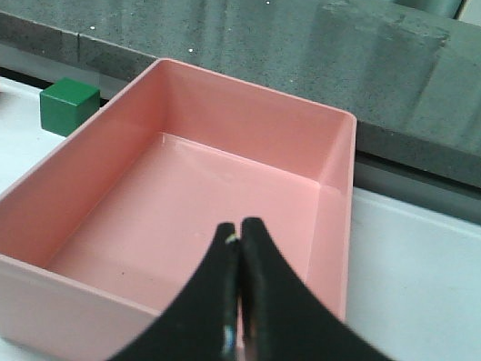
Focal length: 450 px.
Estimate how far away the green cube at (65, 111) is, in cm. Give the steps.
True size ~ 6.6 cm
Opposite edges: (58, 134), (75, 81)
Apparent size = sqrt((75 - 58)**2 + (134 - 81)**2) = 56 px
Depth = focal length * true size / apparent size = 450 * 6.6 / 56 = 53.0 cm
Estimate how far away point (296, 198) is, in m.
0.517
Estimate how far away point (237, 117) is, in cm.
53.2
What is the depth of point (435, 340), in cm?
40.1
